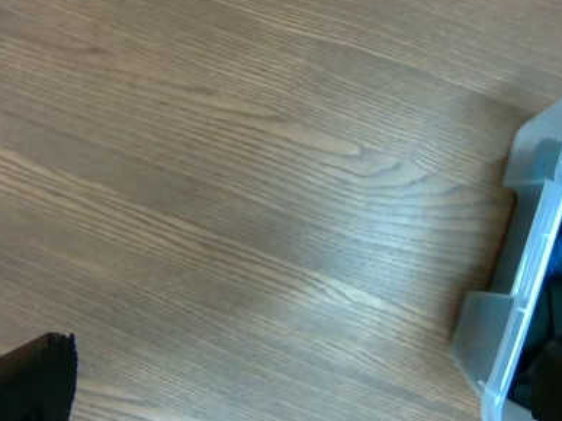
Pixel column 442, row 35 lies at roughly 437mm from the camera.
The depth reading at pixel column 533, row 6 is 435mm.
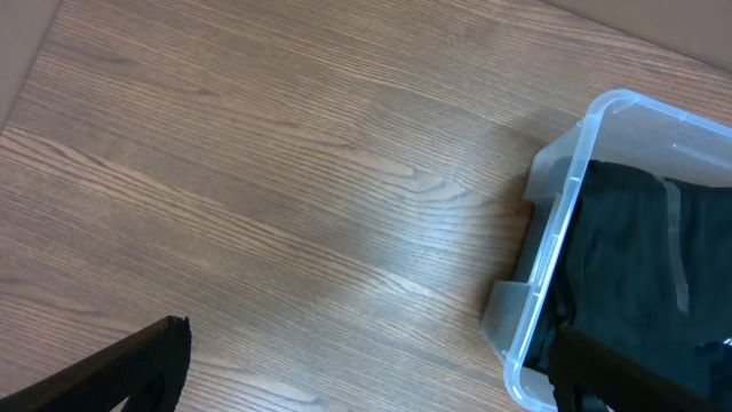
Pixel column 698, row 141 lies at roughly 326mm from the camera.
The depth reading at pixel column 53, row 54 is 444mm.
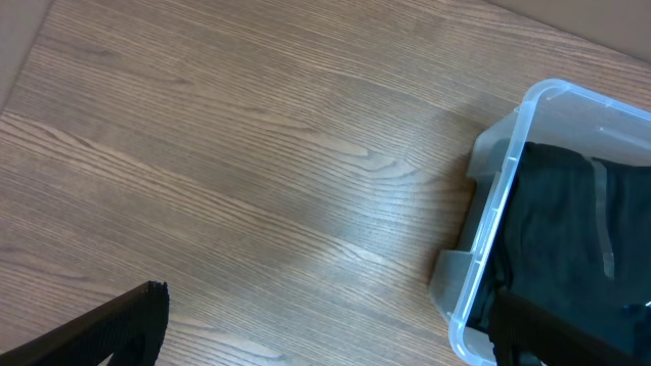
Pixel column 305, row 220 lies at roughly 434mm from the camera.
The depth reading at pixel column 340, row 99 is 445mm.
